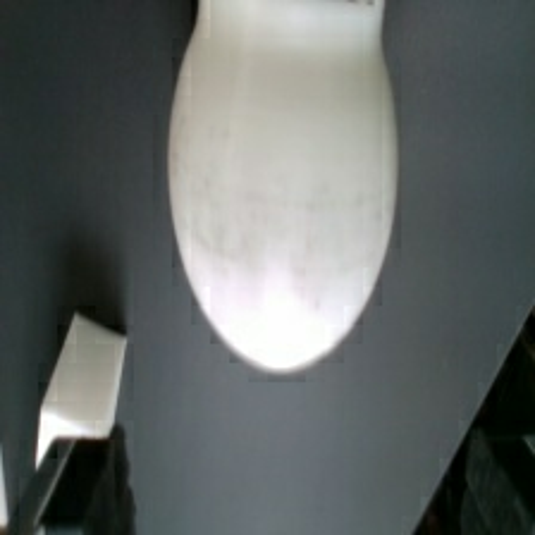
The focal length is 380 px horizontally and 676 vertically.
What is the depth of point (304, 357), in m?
0.092
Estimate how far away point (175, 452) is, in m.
0.175
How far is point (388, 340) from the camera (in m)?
0.164
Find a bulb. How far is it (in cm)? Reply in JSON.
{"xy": [283, 144], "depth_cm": 7.8}
